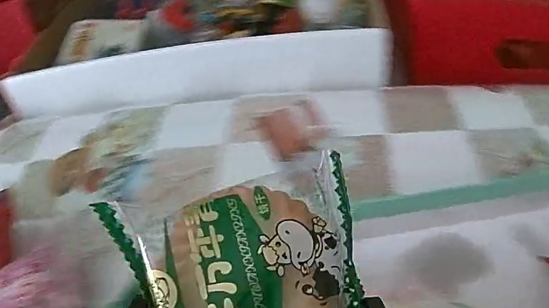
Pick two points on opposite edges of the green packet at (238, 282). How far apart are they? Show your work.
Physical size ≈ 5.2 cm
Edges: (153, 305), (352, 253)
Apparent size = √((352 - 153)² + (305 - 253)²) = 206 px
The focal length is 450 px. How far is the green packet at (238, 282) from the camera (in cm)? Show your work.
Distance from the camera = focal length × physical size / apparent size = 450 × 5.2 / 206 = 11.4 cm
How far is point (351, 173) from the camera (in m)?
0.300
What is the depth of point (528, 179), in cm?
23.8
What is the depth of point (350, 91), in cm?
36.3
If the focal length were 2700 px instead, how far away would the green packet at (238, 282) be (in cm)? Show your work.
Distance from the camera = focal length × physical size / apparent size = 2700 × 5.2 / 206 = 68.2 cm
